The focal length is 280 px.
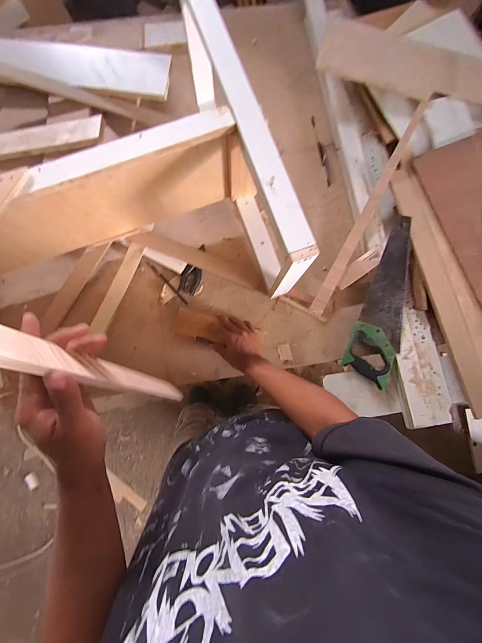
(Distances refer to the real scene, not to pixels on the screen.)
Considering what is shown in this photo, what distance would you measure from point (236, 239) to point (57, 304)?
1.627 ft

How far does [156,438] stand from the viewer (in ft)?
4.421

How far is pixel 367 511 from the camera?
233 mm

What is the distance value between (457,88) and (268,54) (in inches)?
22.29

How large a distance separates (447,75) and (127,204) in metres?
0.944

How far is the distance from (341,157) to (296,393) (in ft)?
2.317

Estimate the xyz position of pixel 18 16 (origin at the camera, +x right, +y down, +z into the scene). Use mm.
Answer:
(-891, -1223, 1106)

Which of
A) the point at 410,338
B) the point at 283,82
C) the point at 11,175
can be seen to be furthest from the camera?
the point at 283,82

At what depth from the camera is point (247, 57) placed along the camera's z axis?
86.6 cm

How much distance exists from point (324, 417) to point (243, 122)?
1.702ft

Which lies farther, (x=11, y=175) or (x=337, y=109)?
(x=337, y=109)

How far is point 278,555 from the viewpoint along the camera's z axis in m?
0.229

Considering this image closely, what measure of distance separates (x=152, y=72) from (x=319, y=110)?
1.594 feet

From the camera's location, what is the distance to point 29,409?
0.827 ft

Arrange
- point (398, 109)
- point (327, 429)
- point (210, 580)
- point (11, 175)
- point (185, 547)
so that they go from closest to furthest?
point (210, 580) → point (185, 547) → point (327, 429) → point (11, 175) → point (398, 109)

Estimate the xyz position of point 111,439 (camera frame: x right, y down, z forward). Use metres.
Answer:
(-0.623, 0.570, 1.330)

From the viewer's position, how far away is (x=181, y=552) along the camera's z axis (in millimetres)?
292

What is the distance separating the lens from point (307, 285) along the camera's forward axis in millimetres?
757

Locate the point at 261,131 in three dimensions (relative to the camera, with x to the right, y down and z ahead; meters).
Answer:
(0.036, -0.333, 0.483)

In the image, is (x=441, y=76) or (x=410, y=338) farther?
(x=441, y=76)

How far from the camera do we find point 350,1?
2.892 ft

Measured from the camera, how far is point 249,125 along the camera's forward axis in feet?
1.581

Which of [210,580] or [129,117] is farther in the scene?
[129,117]
